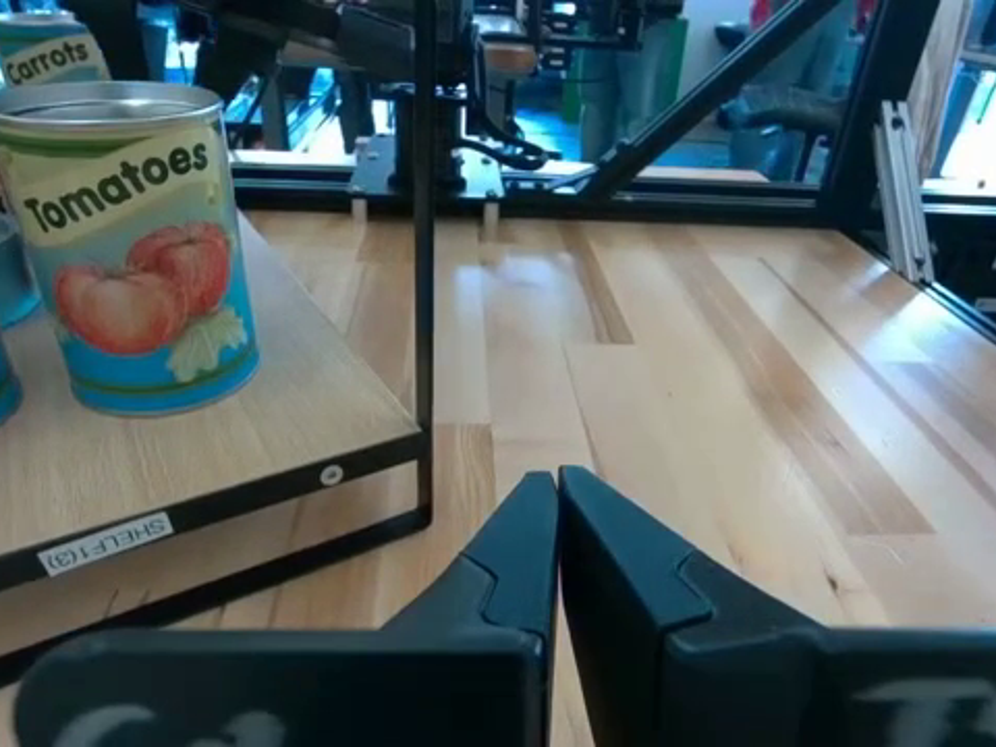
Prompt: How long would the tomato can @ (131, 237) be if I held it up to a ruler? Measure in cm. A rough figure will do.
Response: around 11 cm

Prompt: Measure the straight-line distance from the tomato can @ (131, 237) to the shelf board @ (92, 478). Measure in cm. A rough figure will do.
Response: around 7 cm

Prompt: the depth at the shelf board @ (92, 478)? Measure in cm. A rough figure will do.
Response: around 21 cm

